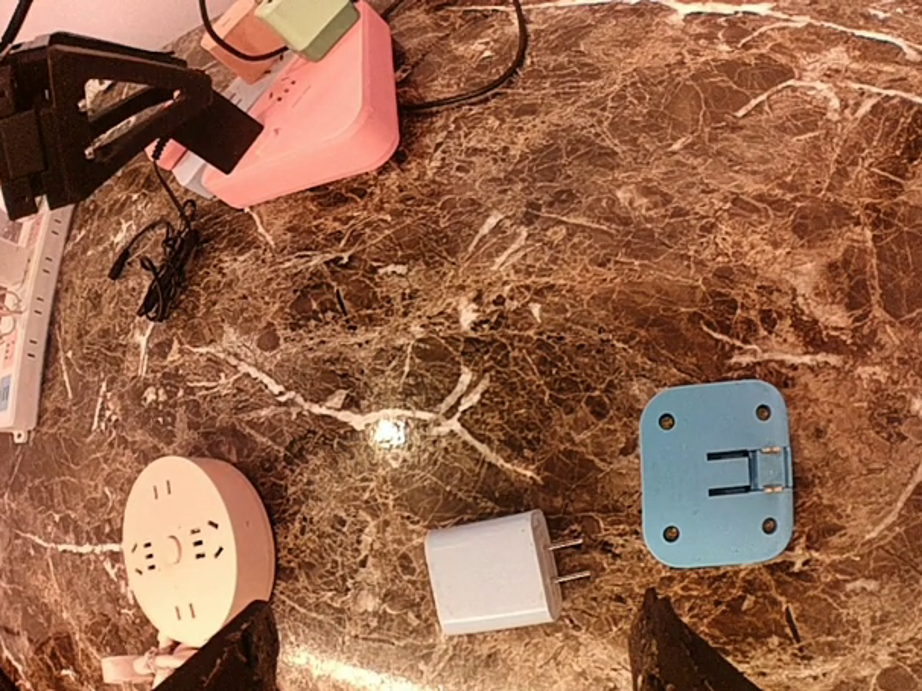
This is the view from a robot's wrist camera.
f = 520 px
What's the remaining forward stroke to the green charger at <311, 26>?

9.1 in.

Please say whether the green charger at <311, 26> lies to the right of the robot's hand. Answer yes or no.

No.

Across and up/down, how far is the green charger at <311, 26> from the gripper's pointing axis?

Left 3.1 in, up 6.0 in.

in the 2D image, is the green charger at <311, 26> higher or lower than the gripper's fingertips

Higher.

